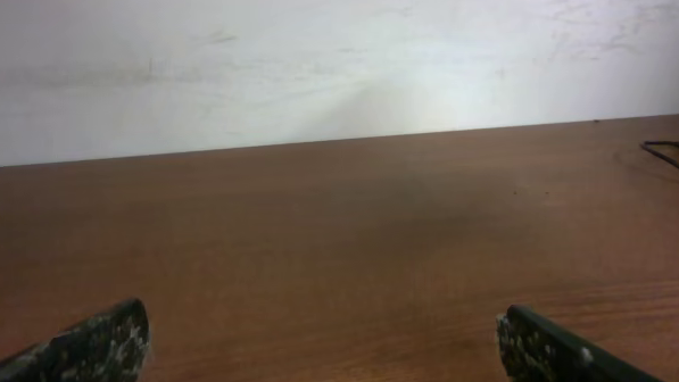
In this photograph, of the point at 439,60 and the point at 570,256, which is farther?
the point at 439,60

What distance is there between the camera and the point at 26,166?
560 millimetres

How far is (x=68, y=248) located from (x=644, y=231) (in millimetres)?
621

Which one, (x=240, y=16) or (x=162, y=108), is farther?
(x=162, y=108)

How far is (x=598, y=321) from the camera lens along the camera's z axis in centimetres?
30.1

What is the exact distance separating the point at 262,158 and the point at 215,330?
324mm

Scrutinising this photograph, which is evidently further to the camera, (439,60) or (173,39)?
(439,60)

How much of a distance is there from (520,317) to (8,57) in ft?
2.22

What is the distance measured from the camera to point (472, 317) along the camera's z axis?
306 mm

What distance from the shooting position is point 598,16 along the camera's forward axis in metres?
0.60

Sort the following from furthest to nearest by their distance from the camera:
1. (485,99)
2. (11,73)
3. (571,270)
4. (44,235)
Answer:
(485,99) → (11,73) → (44,235) → (571,270)

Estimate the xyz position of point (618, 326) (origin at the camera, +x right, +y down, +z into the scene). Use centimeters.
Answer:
(22.2, 10.9, 29.6)

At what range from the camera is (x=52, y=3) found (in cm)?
47.2

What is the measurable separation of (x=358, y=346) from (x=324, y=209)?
0.635 feet

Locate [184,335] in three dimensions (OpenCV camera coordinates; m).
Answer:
(-0.124, 0.116, 0.292)

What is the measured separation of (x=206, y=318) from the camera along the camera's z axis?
1.005 ft

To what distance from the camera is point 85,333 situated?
70 millimetres

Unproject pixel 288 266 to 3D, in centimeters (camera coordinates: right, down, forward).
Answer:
(-5.0, 7.4, 36.1)

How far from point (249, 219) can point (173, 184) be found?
152 millimetres

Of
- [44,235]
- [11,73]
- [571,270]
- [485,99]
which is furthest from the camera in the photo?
[485,99]

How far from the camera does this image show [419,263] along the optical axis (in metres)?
0.36

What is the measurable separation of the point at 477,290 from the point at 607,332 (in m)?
0.10

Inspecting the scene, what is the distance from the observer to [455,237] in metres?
0.40
